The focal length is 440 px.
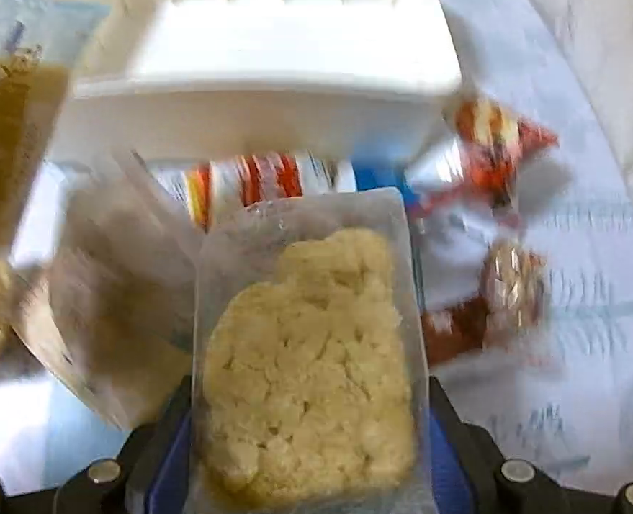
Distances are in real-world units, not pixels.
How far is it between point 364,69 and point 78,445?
14.43 inches

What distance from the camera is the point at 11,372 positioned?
0.243 meters

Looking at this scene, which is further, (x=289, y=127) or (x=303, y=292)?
(x=289, y=127)

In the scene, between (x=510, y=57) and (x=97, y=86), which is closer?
(x=97, y=86)

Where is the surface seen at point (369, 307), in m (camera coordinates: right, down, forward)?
(0.015, 0.014, 0.123)

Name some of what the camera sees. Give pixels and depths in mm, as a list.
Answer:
- brown wrapped snack [510, 286]: 259 mm
- empty white bin [272, 63]: 366 mm
- red-orange packet [495, 142]: 261 mm

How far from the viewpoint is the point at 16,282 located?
254mm

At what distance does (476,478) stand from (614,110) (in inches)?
14.13

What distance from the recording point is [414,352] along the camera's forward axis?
11.6 centimetres

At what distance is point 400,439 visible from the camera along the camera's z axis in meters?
0.103

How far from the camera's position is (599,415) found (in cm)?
24.1

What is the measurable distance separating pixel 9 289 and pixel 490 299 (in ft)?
1.039

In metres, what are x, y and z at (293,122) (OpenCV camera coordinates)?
(-0.014, -0.083, 0.264)

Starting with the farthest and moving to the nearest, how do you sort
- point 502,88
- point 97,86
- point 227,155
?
point 502,88 → point 227,155 → point 97,86

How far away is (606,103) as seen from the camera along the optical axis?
0.310 metres

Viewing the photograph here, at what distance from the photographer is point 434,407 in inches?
4.02

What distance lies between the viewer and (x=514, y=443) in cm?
23.5

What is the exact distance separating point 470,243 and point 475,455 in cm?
23.0
